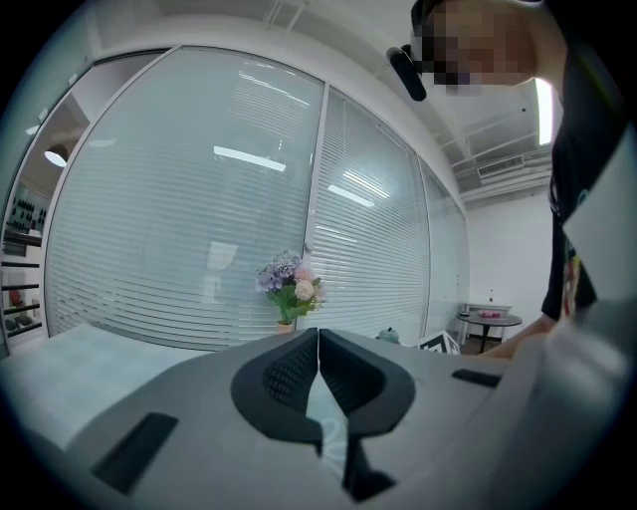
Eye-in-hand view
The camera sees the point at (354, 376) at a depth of 69mm.
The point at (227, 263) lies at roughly 436mm from the camera.
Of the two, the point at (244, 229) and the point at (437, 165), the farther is the point at (437, 165).
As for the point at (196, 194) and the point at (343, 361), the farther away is the point at (196, 194).
